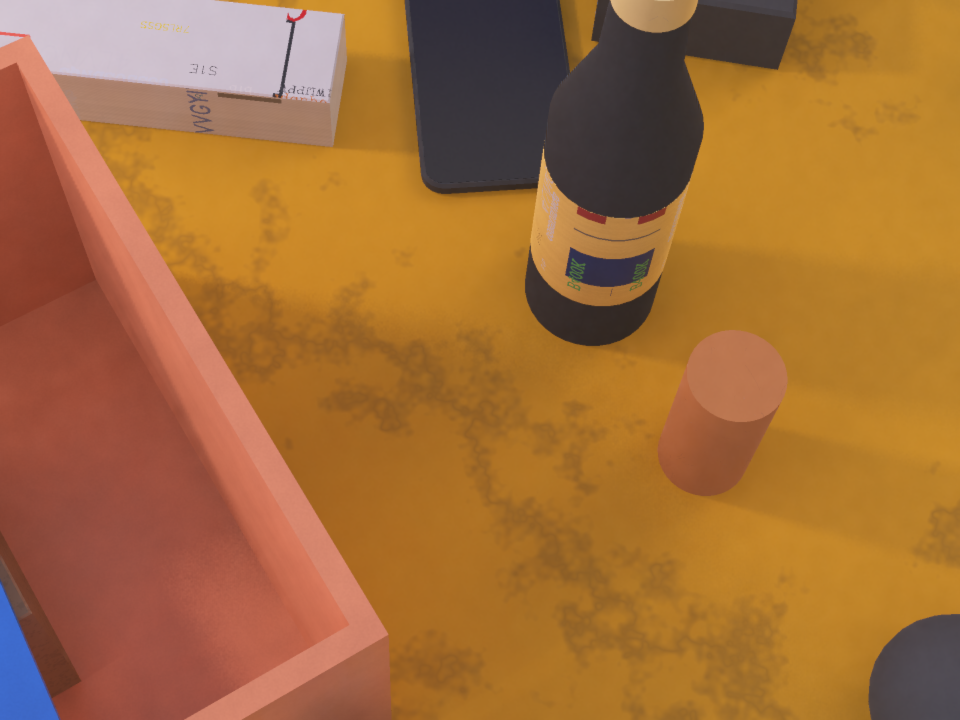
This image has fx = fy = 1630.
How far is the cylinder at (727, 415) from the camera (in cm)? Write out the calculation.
Physical span ≈ 3.8 cm
Endpoints: (675, 396), (765, 429)
Span in pixels = sqrt((765 - 675)^2 + (429 - 396)^2) = 96 px
Distance = focal length * physical span / span in pixels = 1630 * 3.8 / 96 = 64.5 cm
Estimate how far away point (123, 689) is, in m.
0.66
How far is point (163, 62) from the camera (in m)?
0.75
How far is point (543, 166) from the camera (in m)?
0.65
